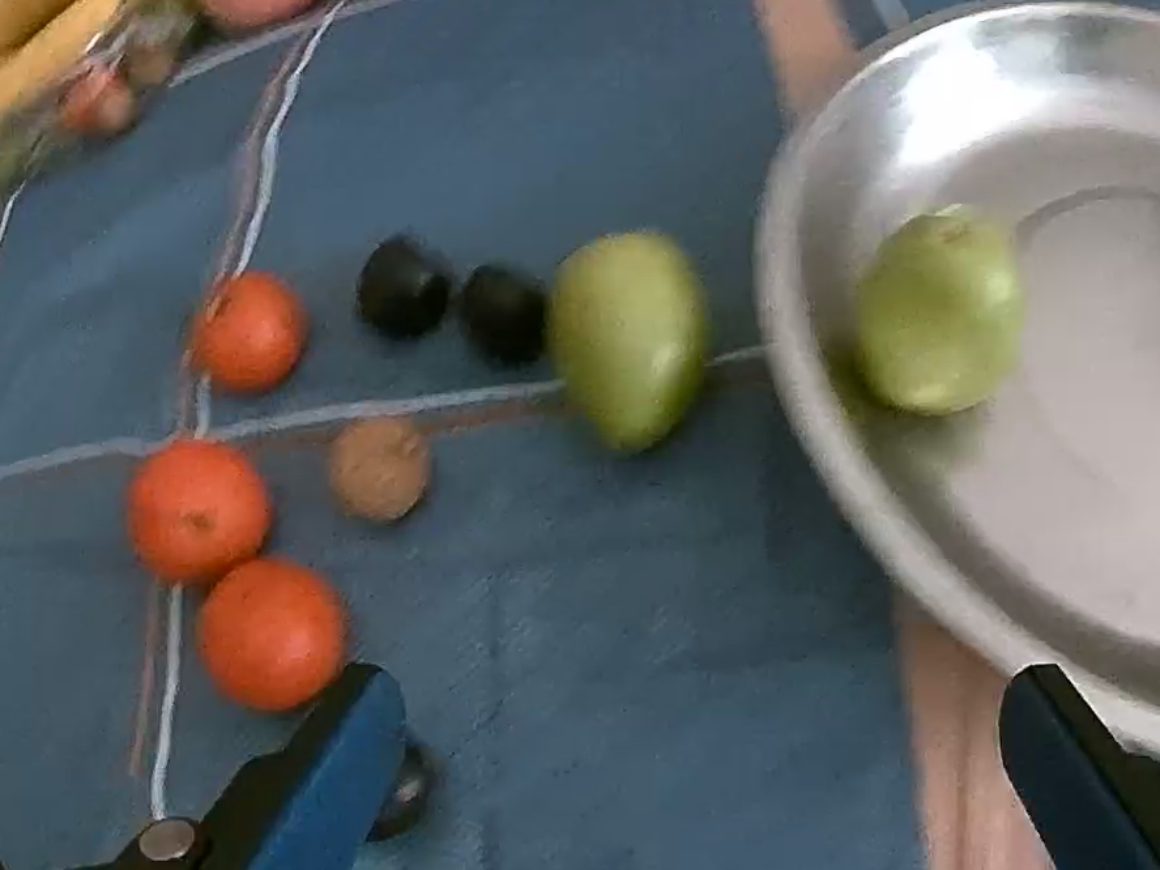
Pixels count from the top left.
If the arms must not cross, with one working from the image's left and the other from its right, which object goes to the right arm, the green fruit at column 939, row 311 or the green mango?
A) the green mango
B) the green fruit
B
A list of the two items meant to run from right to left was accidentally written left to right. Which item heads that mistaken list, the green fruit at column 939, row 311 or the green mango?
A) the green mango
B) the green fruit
A
